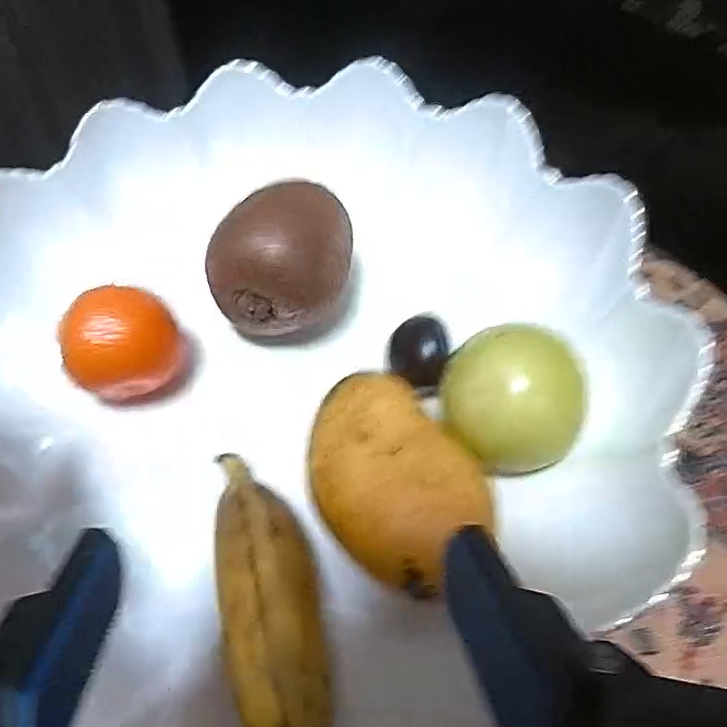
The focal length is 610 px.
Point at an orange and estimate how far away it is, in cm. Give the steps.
Pixel: (121, 343)
Edge pixels: (66, 369), (172, 316)
Apparent span = sqrt((172 - 66)^2 + (369 - 316)^2) = 119 px
True span: about 4.3 cm
Depth = focal length * true span / apparent span = 610 * 4.3 / 119 = 22.0 cm
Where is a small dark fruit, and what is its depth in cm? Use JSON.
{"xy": [418, 348], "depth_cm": 20.6}
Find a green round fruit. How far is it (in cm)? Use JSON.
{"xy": [511, 392], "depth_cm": 17.1}
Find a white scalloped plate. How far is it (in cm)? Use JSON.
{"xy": [467, 231], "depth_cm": 23.6}
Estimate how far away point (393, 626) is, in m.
0.176
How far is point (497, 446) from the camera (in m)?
0.175
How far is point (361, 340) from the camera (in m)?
0.239
